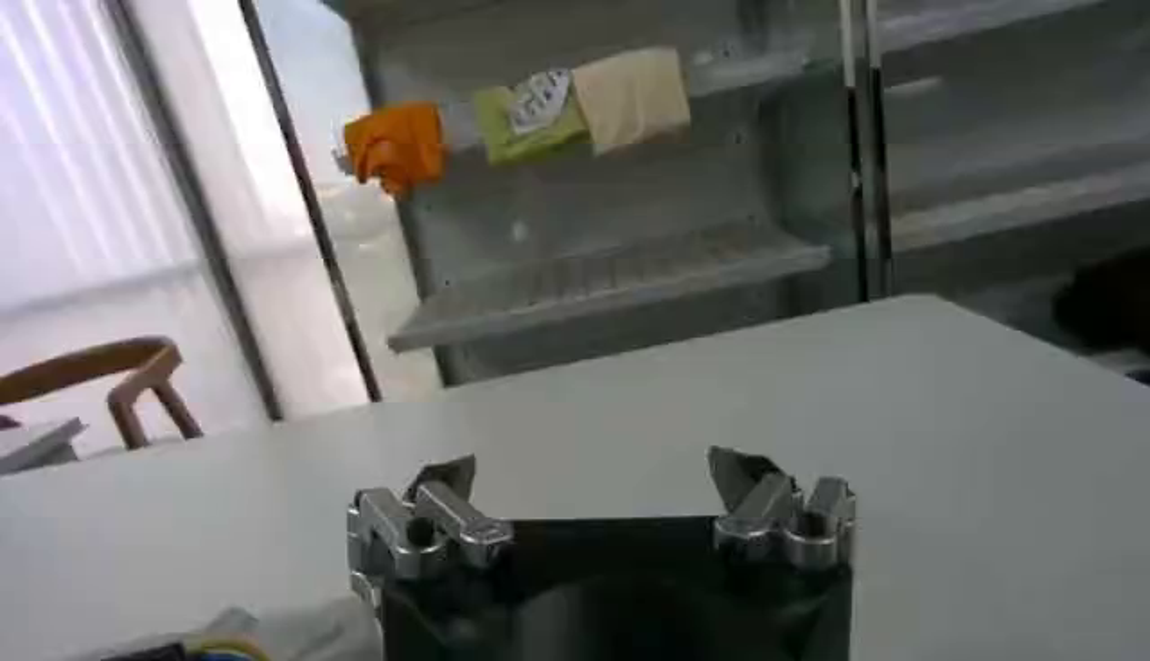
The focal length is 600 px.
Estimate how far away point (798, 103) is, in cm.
122.6
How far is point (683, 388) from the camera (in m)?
0.540
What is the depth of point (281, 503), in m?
0.497
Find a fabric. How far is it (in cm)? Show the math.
Position in the image: (629, 85)
Edges: (584, 112), (681, 80)
Size in pixels = √((681 − 584)² + (112 − 80)²) = 102 px
True size ≈ 18.5 cm
Distance = focal length × true size ÷ size in pixels = 600 × 18.5 ÷ 102 = 108.8 cm
